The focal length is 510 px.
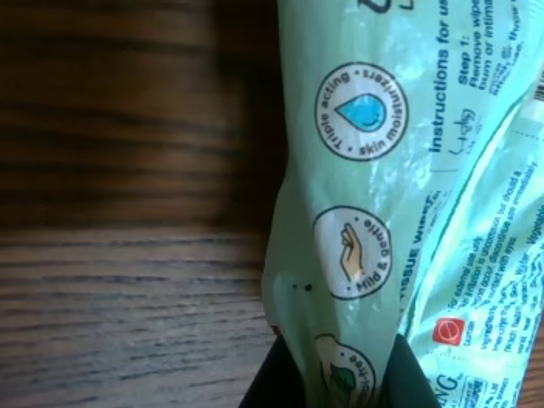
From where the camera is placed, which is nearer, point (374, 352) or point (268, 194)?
point (374, 352)

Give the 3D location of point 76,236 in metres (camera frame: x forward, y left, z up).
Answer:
(0.109, 0.039, -0.007)

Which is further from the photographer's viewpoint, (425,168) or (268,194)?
(268,194)

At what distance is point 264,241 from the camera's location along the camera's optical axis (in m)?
0.119

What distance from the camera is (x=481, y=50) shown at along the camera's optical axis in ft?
0.236

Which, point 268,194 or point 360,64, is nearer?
point 360,64

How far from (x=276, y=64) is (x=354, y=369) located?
6.3 cm

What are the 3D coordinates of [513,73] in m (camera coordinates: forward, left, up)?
(0.078, -0.040, 0.022)

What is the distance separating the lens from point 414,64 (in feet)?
0.226

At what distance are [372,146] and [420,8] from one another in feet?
0.068

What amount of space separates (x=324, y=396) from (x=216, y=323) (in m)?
0.052

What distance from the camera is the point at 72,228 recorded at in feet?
0.355

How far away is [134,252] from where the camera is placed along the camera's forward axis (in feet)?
0.371

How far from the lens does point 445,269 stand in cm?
9.5

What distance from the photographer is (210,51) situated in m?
0.101

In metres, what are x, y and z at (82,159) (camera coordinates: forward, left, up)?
(0.104, 0.037, 0.009)

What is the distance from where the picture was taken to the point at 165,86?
102 mm

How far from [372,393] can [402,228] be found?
2.4cm

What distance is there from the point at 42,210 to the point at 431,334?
8.1 cm

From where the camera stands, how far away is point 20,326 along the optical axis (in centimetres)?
11.4

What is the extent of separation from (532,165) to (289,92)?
0.162 ft
